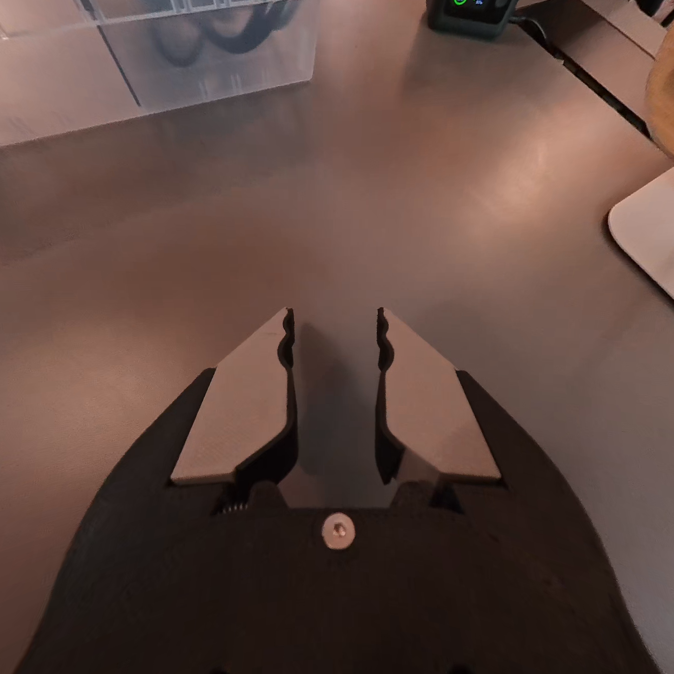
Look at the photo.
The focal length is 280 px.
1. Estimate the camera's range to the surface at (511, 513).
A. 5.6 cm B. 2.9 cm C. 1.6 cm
A. 5.6 cm
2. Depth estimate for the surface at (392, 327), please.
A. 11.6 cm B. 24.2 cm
A. 11.6 cm
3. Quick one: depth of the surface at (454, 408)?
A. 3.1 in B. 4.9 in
A. 3.1 in
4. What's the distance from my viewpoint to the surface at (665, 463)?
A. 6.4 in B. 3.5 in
A. 6.4 in
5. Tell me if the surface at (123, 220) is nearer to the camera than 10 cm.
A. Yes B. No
B. No
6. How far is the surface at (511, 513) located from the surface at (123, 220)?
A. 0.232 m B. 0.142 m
A. 0.232 m
